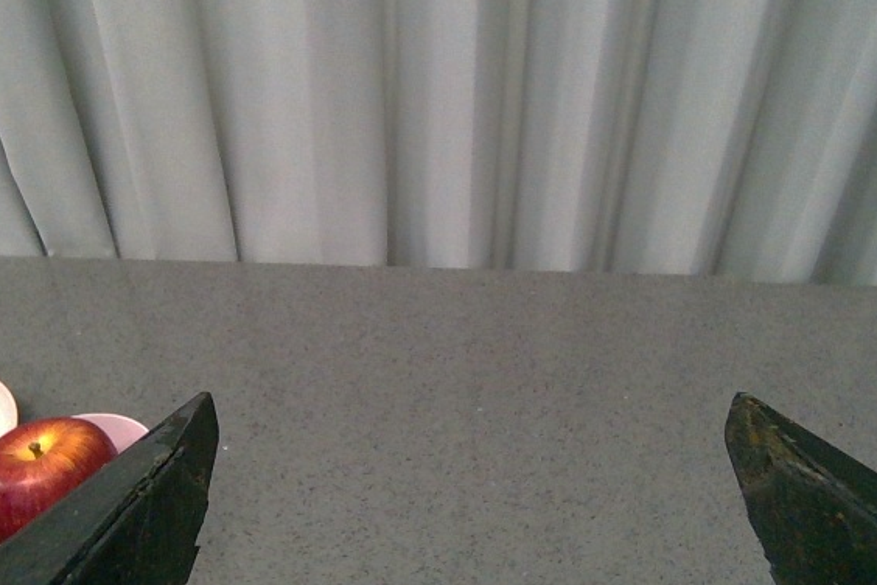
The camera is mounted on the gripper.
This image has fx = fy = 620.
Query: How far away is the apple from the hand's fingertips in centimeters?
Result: 34.3
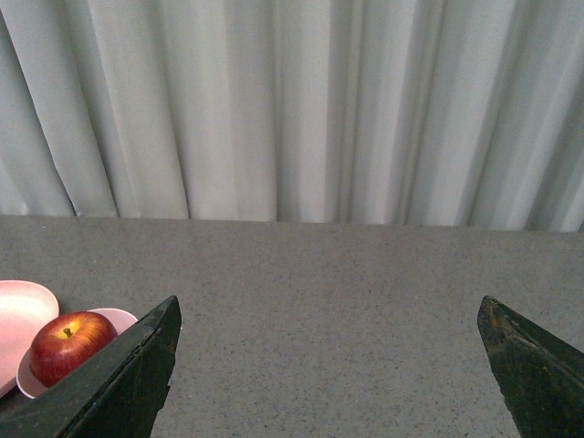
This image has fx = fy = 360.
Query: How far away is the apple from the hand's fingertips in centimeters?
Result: 34.2
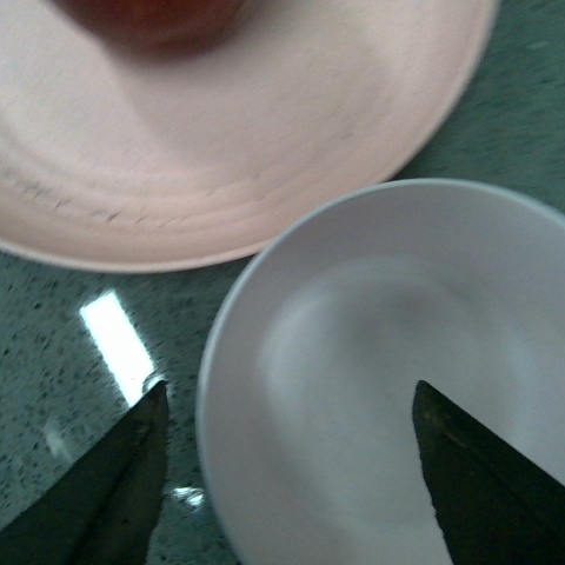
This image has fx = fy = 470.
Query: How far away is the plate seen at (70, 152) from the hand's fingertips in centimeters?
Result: 12.2
